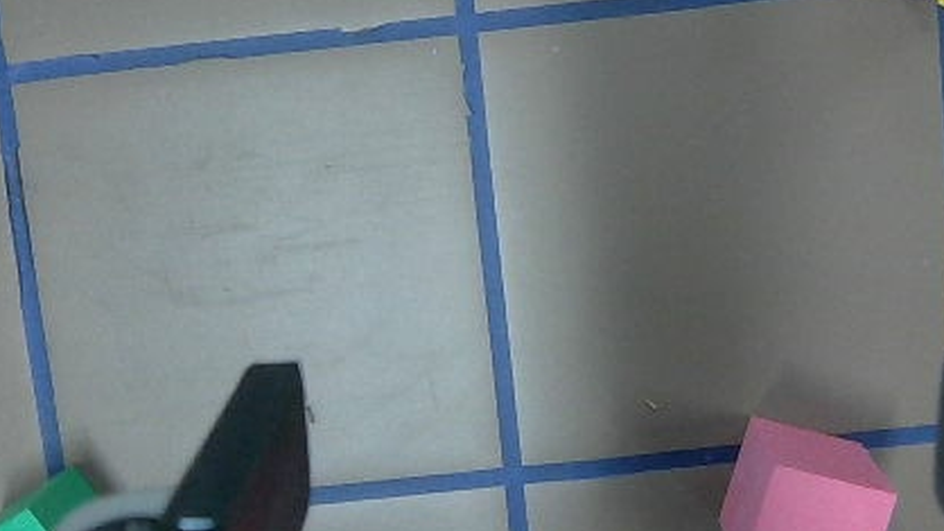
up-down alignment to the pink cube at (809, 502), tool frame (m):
down 0.199
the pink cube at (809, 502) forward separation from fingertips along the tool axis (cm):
29.4
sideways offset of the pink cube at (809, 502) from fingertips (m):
right 0.104
